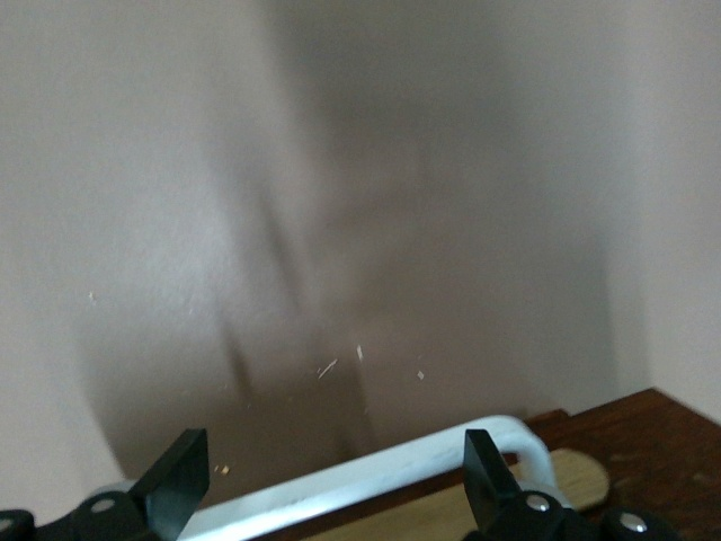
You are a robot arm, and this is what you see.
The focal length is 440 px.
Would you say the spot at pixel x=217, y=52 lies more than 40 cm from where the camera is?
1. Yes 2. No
2
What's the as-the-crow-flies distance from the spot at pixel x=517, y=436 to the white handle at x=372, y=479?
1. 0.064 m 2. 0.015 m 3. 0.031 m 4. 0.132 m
1
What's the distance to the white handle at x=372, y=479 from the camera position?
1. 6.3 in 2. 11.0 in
1
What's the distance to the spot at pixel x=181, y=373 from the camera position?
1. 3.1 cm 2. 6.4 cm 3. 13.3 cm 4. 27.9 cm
4
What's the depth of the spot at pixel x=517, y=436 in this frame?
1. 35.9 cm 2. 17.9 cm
2
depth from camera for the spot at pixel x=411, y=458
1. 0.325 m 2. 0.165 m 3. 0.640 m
2
